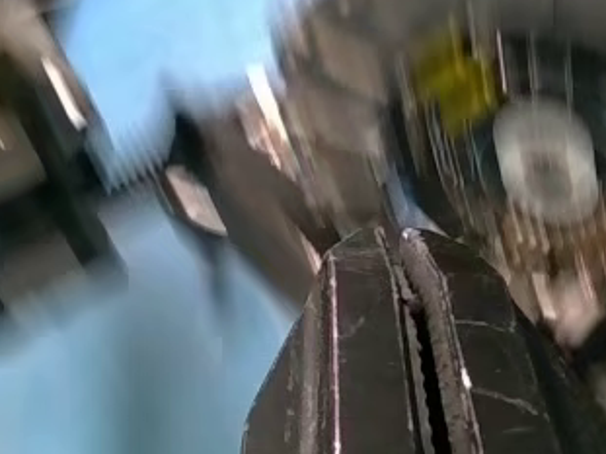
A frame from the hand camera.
Need the farther of the surface at <558, 201> and the surface at <69, 158> from the camera.
a. the surface at <69, 158>
b. the surface at <558, 201>
Answer: a.
Along the viewing direction, how far away is the surface at <10, 390>?
a. 263 mm
b. 394 mm
c. 175 mm
Answer: a.
What's the range from the camera to the surface at <398, 353>?
a. 70 mm
b. 132 mm
Answer: a.
How do the surface at <281, 205> and the surface at <562, 170> compare, which is closer to the camera?
a. the surface at <562, 170>
b. the surface at <281, 205>
Answer: a.
Can you tell if the surface at <63, 406> is more than 150 mm away from the camera?
a. No
b. Yes
Answer: b.
So how far is the surface at <63, 406> from the surface at <281, 205>?
a. 141 mm
b. 67 mm
Answer: a.
